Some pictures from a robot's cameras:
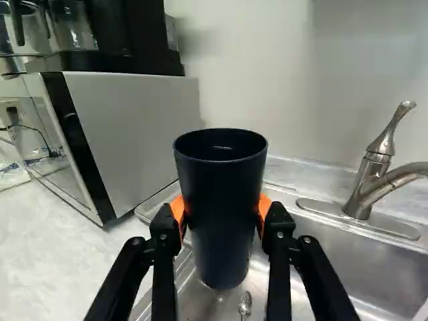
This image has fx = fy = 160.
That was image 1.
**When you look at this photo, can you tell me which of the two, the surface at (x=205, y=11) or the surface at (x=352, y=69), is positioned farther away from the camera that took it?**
The surface at (x=205, y=11) is further.

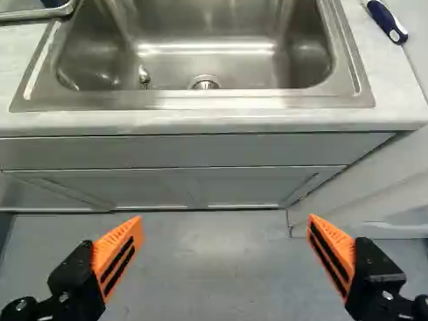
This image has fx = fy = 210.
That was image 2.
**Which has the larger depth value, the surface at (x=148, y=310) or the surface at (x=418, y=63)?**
My answer is the surface at (x=148, y=310).

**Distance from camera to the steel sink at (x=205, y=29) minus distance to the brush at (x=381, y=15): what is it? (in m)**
Approximately 0.264 m.

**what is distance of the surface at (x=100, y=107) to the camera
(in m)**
The surface at (x=100, y=107) sits about 0.373 m away.

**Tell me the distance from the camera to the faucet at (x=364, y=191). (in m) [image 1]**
The faucet at (x=364, y=191) sits about 0.343 m away.

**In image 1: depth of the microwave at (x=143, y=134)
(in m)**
The depth is 0.375 m.

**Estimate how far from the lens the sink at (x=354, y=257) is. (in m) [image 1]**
Maybe 0.378 m.

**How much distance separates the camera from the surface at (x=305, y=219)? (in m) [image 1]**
0.413 m or so.

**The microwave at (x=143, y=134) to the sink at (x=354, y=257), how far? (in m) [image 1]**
I get 0.580 m.

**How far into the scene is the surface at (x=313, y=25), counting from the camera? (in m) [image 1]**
0.375 m.

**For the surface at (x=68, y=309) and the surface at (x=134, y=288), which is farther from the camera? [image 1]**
It's the surface at (x=68, y=309).

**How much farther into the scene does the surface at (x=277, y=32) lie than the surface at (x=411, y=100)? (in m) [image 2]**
The gap is 0.311 m.

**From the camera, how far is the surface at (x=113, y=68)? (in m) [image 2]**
Maybe 0.581 m.

